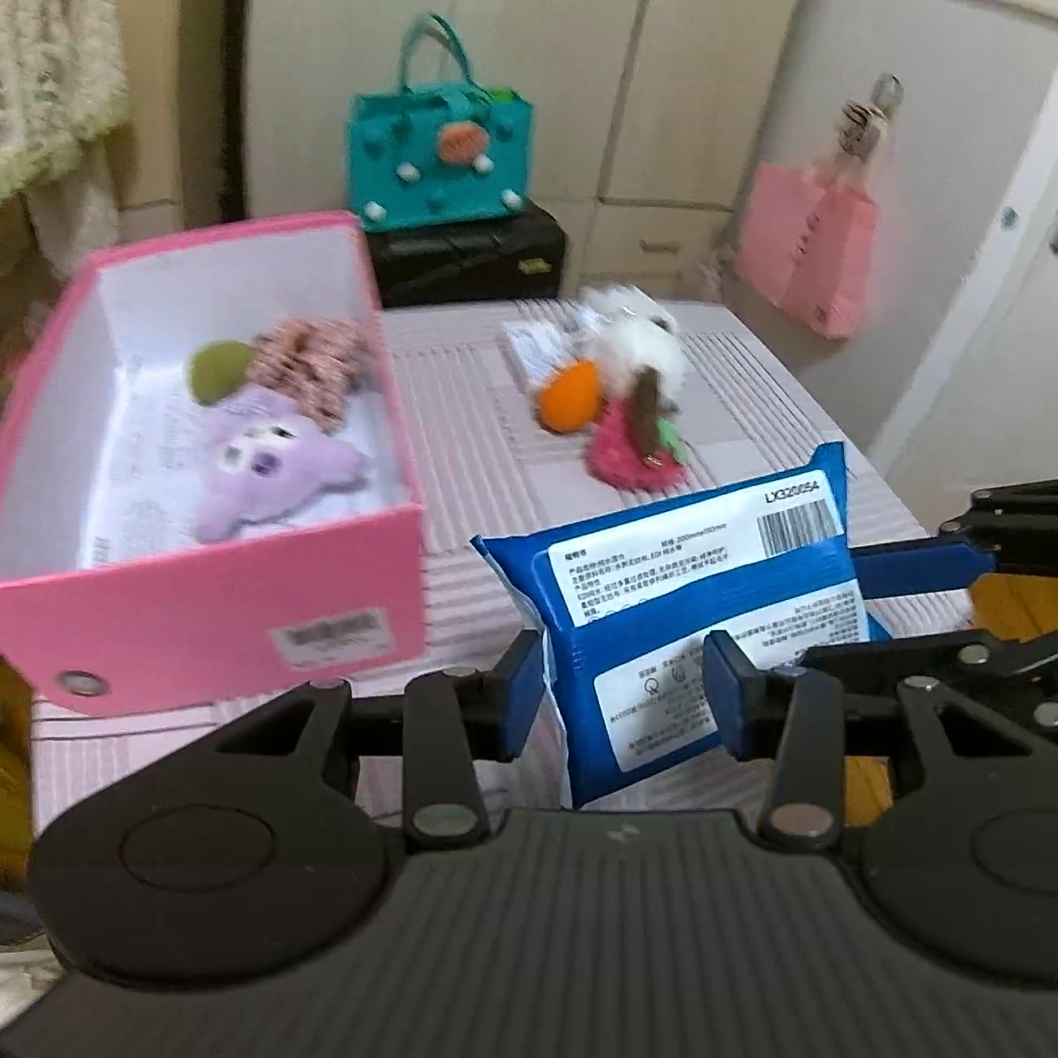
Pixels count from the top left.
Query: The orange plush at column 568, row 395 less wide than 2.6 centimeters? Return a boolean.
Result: False
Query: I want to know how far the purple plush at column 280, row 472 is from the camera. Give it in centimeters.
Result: 28.4 centimeters
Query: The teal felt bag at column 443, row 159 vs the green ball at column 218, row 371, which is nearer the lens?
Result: The green ball
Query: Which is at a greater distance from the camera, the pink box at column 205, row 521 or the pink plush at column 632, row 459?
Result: The pink plush
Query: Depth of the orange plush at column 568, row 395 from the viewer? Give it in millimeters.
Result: 389 millimeters
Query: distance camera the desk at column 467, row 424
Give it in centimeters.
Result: 39.7 centimeters
